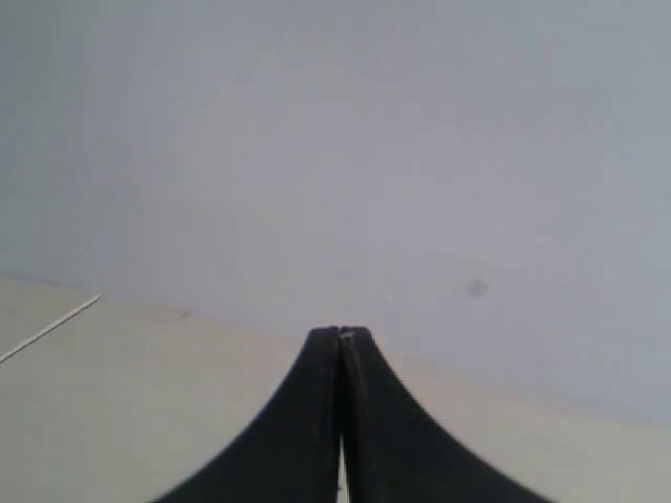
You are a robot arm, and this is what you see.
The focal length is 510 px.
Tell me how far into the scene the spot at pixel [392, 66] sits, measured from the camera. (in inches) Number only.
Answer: 20.0
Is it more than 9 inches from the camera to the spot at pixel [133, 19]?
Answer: Yep.
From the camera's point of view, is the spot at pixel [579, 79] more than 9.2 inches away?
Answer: Yep.
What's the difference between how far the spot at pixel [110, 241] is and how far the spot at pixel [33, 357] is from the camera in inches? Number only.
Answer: 3.6
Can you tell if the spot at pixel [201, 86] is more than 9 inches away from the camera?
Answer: Yep.
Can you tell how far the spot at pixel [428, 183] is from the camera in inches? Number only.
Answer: 21.2
